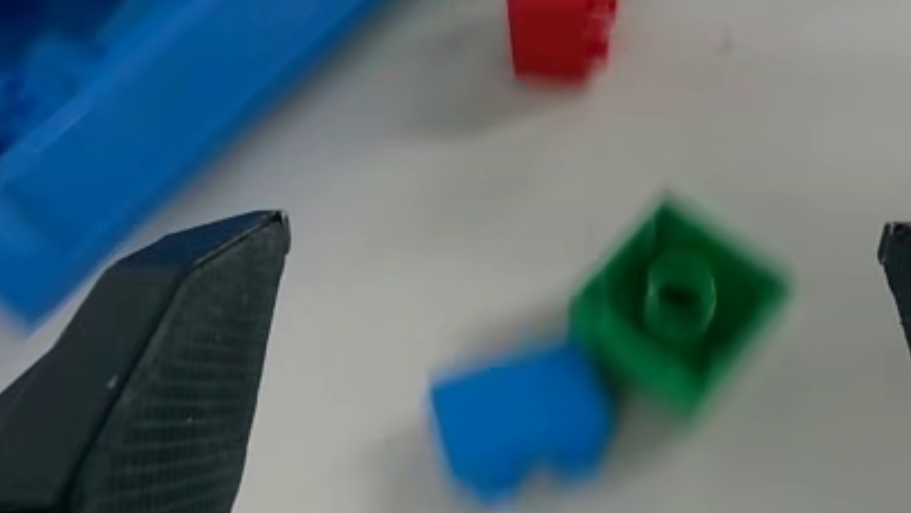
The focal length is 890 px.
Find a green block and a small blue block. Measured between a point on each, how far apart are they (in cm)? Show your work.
Green block: pixel (672, 310), depth ≈ 16.8 cm
Small blue block: pixel (533, 411), depth ≈ 16.2 cm
Offset across the image ≈ 3.2 cm
Depth offset = 16.8 - 16.2 = 0.6 cm
Distance = √(offset across the image² + depth offset²) = √(3.2² + 0.6²) = 3.3 cm
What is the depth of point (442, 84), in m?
0.225
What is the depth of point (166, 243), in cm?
8.6
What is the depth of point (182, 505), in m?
0.073
